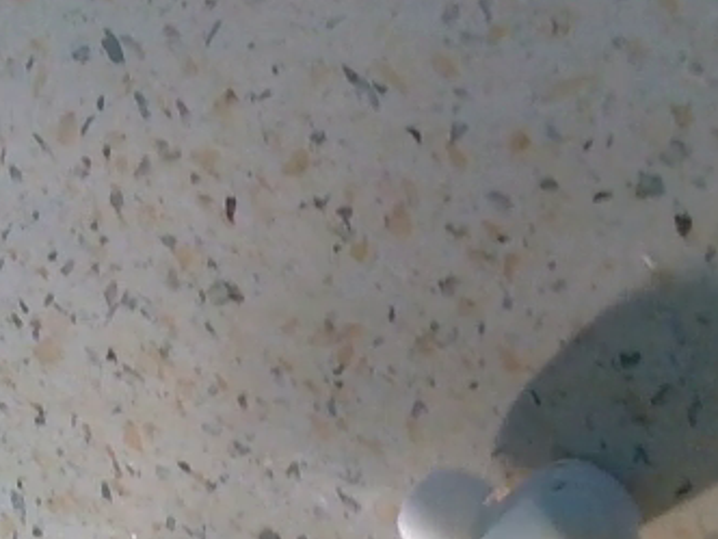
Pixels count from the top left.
Is the distance from the camera to the spot at (578, 228) greater than the distance to the table near (143, 102)?
Options: Yes | No
No

Which is more close to camera, the spot at (318, 24) or the spot at (189, 485)?
Options: the spot at (318, 24) | the spot at (189, 485)
the spot at (318, 24)

I want to know how far the spot at (117, 113) is from the camera.
Options: 71 mm | 125 mm | 40 mm | 22 mm
125 mm

Depth of the spot at (643, 375) from the viewer?
Options: 137 mm | 96 mm
96 mm

Let me know whether the spot at (206, 14) is farther from the camera than 200 mm.
Options: Yes | No
No

What's the depth of the spot at (481, 306) in this frame?
Options: 501 mm | 47 mm | 228 mm | 104 mm
104 mm

How long would a straight line from the table near (143, 102) to the spot at (643, 375) be?
Options: 78 mm | 166 mm | 36 mm | 17 mm
78 mm

